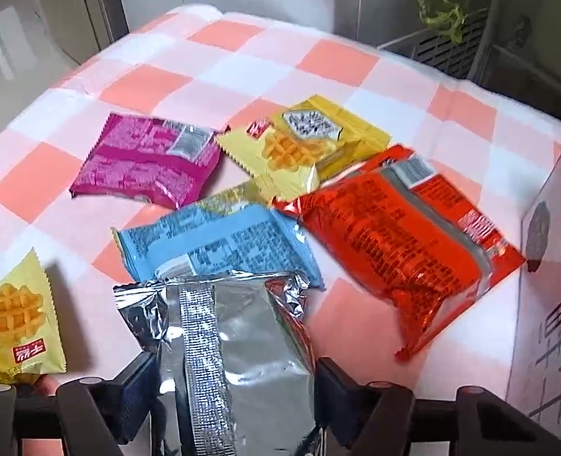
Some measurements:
Question: Which is the more faraway one, the point at (384, 257) or the point at (548, 129)?
Answer: The point at (548, 129).

Question: I'd like the distance from the camera to the point at (13, 235). [cm]
Answer: About 21.0 cm.

Question: From where this photo was taken, how far away is the point at (259, 424)? [cm]
Answer: About 11.0 cm.

